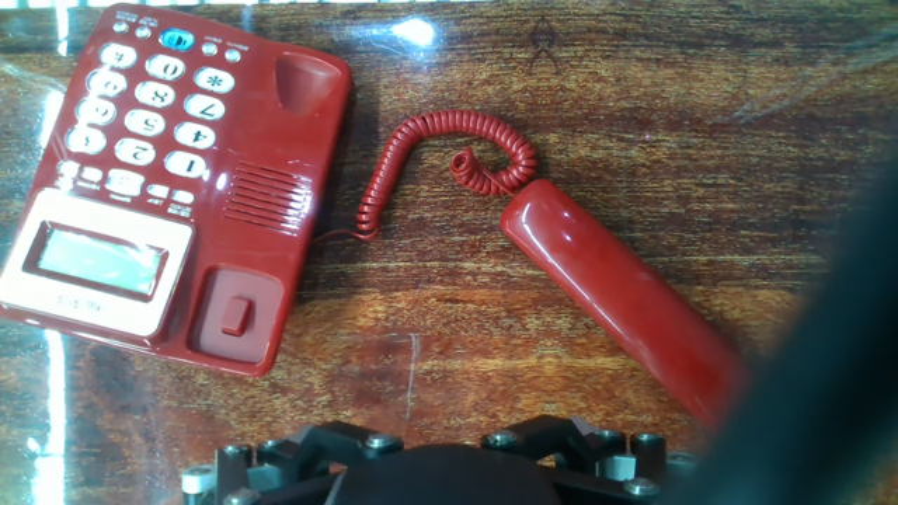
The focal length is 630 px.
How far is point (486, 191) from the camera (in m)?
0.410
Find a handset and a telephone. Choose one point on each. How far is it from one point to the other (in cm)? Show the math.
Handset: at (616, 303), depth ≈ 38.8 cm
Telephone: at (167, 183), depth ≈ 37.6 cm
Offset across the image ≈ 27.8 cm
Depth offset = 38.8 - 37.6 = 1.2 cm
Straight-line distance = √(offset across the image² + depth offset²) = √(27.8² + 1.2²) = 27.8 cm
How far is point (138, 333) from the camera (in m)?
0.352
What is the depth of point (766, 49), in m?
0.425
